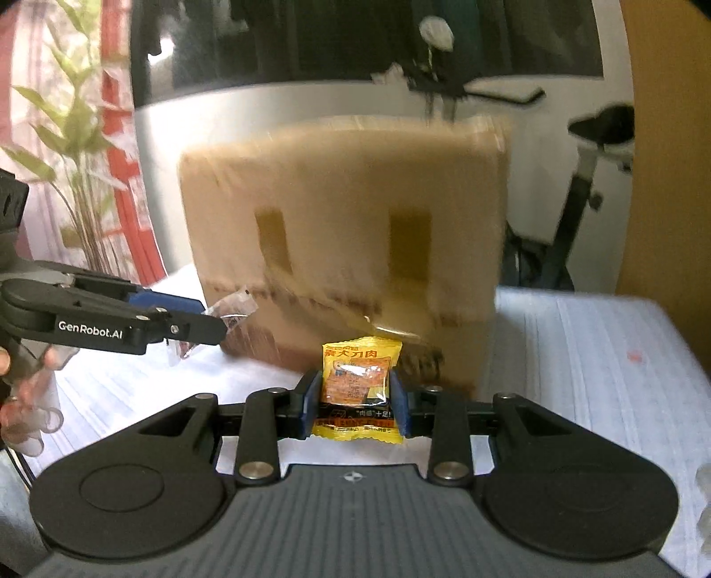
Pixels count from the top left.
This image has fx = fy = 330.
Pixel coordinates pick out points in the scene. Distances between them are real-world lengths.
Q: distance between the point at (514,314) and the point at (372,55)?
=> My estimate is 153.9 cm.
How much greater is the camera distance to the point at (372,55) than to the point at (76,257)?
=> Around 77.8 cm, I think.
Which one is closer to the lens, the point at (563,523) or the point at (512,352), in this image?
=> The point at (563,523) is nearer.
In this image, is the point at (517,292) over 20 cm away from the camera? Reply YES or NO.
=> YES
